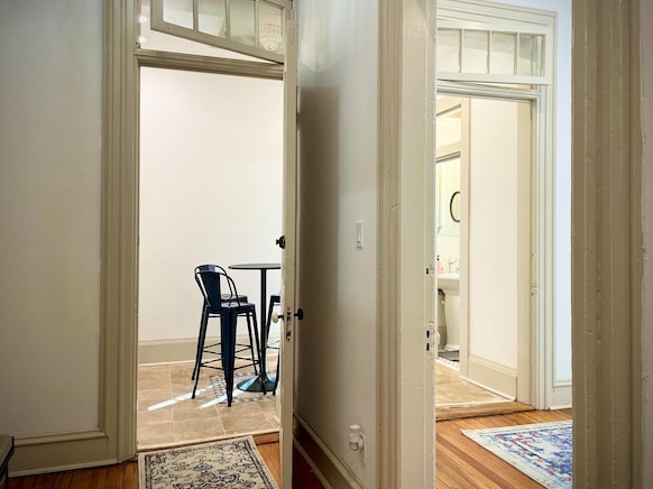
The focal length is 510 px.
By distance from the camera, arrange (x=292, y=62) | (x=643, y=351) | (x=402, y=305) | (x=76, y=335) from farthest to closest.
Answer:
(x=76, y=335), (x=292, y=62), (x=402, y=305), (x=643, y=351)

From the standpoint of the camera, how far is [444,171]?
6590 millimetres

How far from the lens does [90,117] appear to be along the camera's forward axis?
2725mm

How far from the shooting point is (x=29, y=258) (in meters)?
2.65

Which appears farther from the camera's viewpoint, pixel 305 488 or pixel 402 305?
pixel 305 488

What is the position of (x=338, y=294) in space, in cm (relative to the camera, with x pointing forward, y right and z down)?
(240, 6, 23)

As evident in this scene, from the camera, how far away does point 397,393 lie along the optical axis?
5.90 ft

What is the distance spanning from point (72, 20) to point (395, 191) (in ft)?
6.84

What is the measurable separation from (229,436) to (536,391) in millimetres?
2092

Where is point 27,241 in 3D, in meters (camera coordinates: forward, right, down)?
(2.65, -1.54, -0.02)

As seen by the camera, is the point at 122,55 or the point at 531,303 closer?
the point at 122,55

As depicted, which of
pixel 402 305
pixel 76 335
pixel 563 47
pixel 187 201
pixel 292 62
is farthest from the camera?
pixel 187 201

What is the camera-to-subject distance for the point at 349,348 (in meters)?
2.25

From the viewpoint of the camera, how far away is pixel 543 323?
355cm

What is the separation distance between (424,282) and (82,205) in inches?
74.9

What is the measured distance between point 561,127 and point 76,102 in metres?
3.11

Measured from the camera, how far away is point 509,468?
2.62 metres

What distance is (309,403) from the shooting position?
287 centimetres

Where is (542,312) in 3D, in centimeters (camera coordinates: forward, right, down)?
(354, 151, 47)

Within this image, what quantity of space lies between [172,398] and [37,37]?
2659mm

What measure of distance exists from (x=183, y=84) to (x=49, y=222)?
9.48 feet

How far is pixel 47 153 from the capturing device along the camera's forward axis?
2667 millimetres

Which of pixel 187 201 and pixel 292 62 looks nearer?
pixel 292 62
